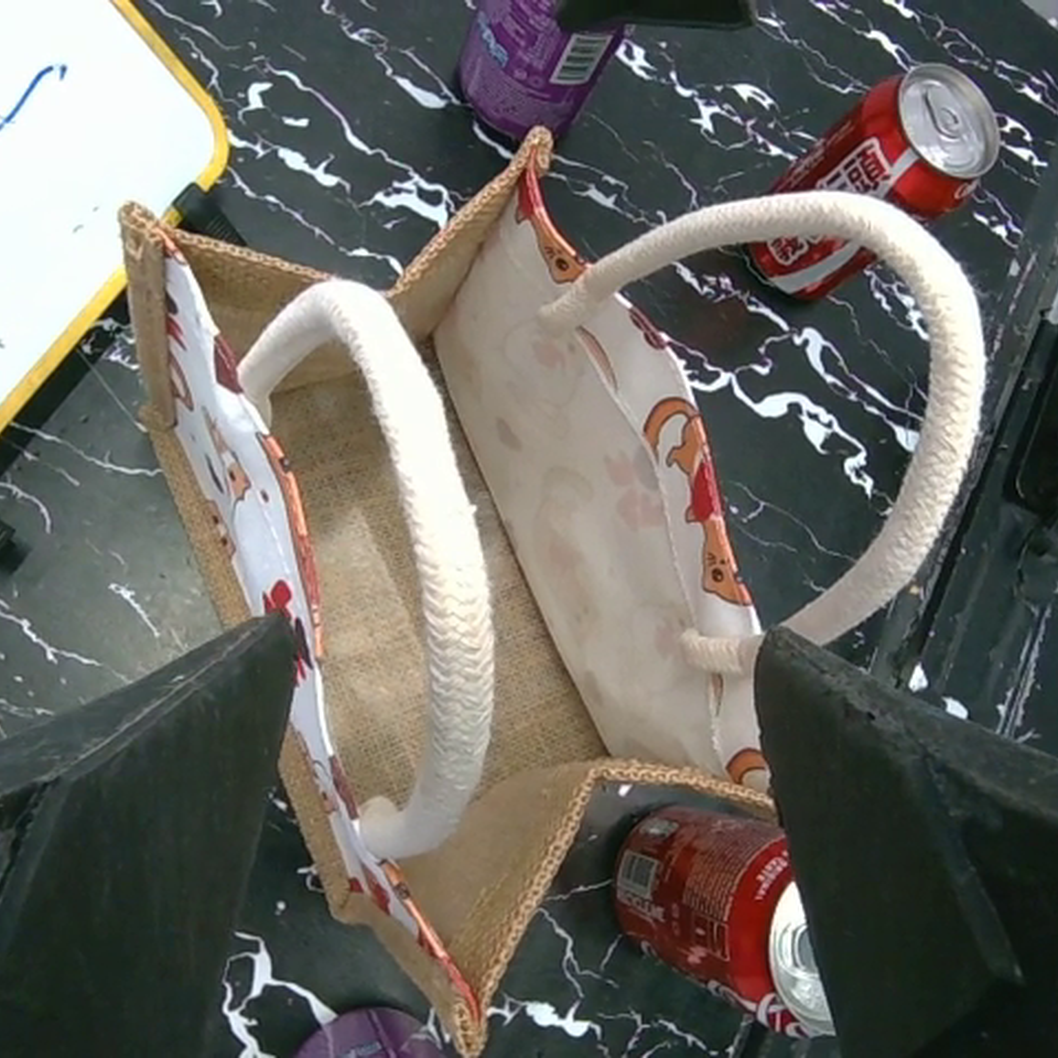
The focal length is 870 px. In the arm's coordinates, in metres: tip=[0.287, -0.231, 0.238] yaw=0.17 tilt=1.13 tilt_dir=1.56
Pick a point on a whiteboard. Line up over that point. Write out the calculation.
Whiteboard: at (3, 122)
Going straight down, the gripper lands at: (340, 696)
Gap right in the image ≈ -0.133 m
Gap up in the image ≈ 0.189 m
Image right, in the arm's axes = (cos(yaw), sin(yaw)) = (cos(0.17), sin(0.17)) = (0.986, 0.169)
Image up, in the arm's axes = (-sin(yaw), cos(yaw)) = (-0.169, 0.986)
Move = gap right · image right + gap up · image up = -0.133 · (0.986, 0.169) + 0.189 · (-0.169, 0.986) = (-0.163, 0.164) m
Goal = tip + move = (0.287, -0.231) + (-0.163, 0.164) = (0.124, -0.067) m
Distance to move = √((-0.163)² + 0.164²) = 0.231 m
Lined up already (within 0.02 m)? 0.231 ≥ 0.02, so no
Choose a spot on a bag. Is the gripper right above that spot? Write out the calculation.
Bag: at (497, 508)
Going straight down, the gripper lands at: (340, 696)
Gap right in the image ≈ 0.064 m
Gap up in the image ≈ 0.083 m
Image right, in the arm's axes = (cos(yaw), sin(yaw)) = (cos(0.17), sin(0.17)) = (0.986, 0.169)
Image up, in the arm's axes = (-sin(yaw), cos(yaw)) = (-0.169, 0.986)
Move = gap right · image right + gap up · image up = 0.064 · (0.986, 0.169) + 0.083 · (-0.169, 0.986) = (0.049, 0.093) m
Goal = tip + move = (0.287, -0.231) + (0.049, 0.093) = (0.336, -0.138) m
Distance to move = √(0.049² + 0.093²) = 0.105 m
Lined up (within 0.02 m)? 0.105 ≥ 0.02, so no
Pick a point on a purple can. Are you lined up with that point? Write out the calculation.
Purple can: at (527, 71)
Going straight down, the gripper lands at: (340, 696)
Gap right in the image ≈ 0.060 m
Gap up in the image ≈ 0.271 m
Image right, in the arm's axes = (cos(yaw), sin(yaw)) = (cos(0.17), sin(0.17)) = (0.986, 0.169)
Image up, in the arm's axes = (-sin(yaw), cos(yaw)) = (-0.169, 0.986)
Move = gap right · image right + gap up · image up = 0.060 · (0.986, 0.169) + 0.271 · (-0.169, 0.986) = (0.013, 0.277) m
Goal = tip + move = (0.287, -0.231) + (0.013, 0.277) = (0.300, 0.046) m
Distance to move = √(0.013² + 0.277²) = 0.277 m
Lined up (within 0.02 m)? 0.277 ≥ 0.02, so no
